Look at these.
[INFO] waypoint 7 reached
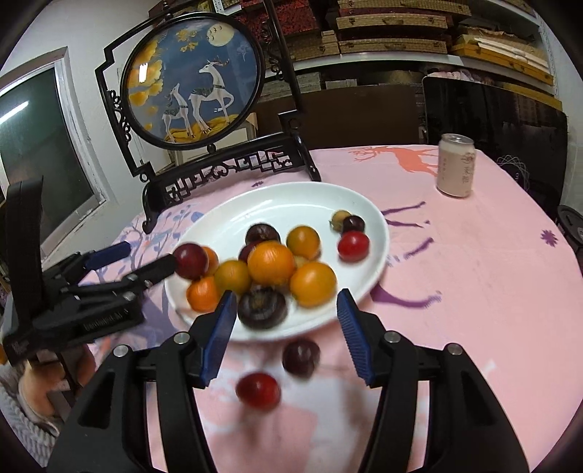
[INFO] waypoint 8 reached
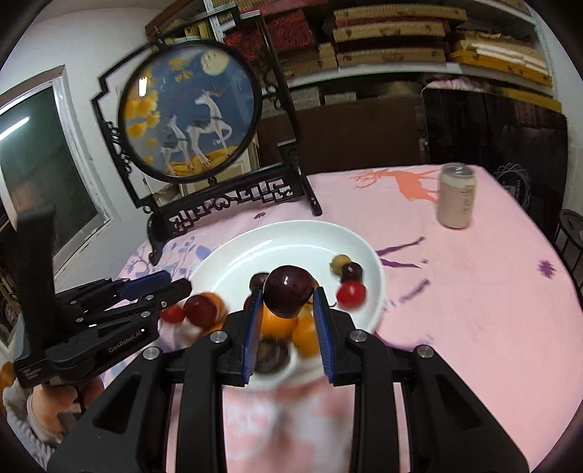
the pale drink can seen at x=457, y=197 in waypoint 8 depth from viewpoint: 249 mm
